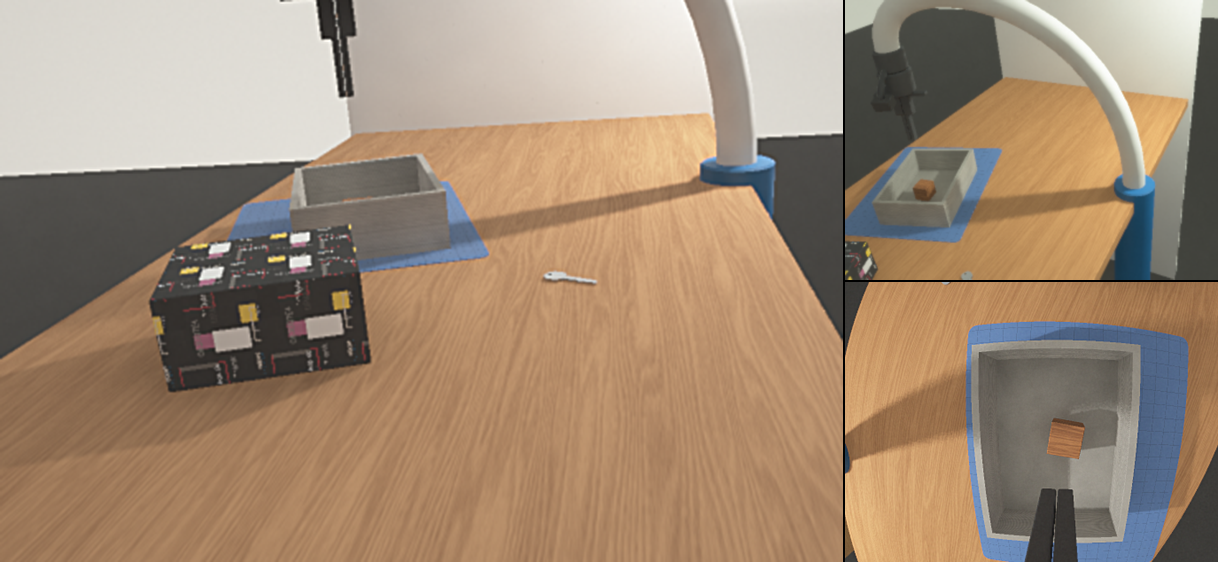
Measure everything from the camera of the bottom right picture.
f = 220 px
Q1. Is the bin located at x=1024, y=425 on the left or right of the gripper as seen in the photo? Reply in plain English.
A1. The lateral correction needed for the bin located at x=1024, y=425 is to the left.

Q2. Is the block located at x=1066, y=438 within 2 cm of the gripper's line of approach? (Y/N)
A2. Y

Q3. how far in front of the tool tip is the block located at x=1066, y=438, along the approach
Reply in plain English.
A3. Along the gripper's pointing direction, the block located at x=1066, y=438 lies ahead of the fingertips by 12.0 cm.

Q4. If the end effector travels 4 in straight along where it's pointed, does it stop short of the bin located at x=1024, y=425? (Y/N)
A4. Y

